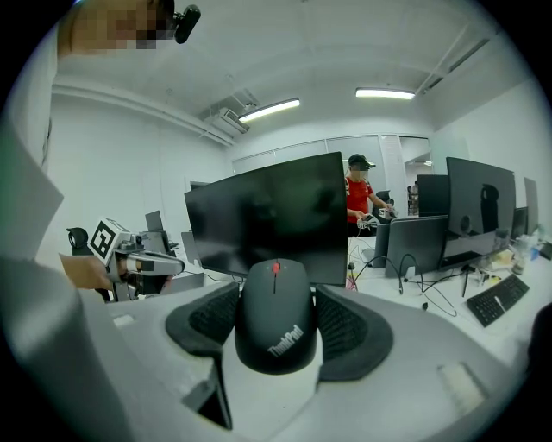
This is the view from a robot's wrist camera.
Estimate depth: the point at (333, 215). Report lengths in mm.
300mm from the camera.
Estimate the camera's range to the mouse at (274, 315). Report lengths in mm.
I'd say 72mm.
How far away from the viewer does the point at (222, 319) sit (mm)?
68mm or so.
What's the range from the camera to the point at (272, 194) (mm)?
The depth is 349mm.
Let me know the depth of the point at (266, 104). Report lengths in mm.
About 2564mm.
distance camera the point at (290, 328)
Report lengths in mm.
67mm.
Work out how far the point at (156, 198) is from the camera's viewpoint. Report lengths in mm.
The camera is 1671mm from the point at (156, 198).
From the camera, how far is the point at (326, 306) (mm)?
The depth is 74mm.
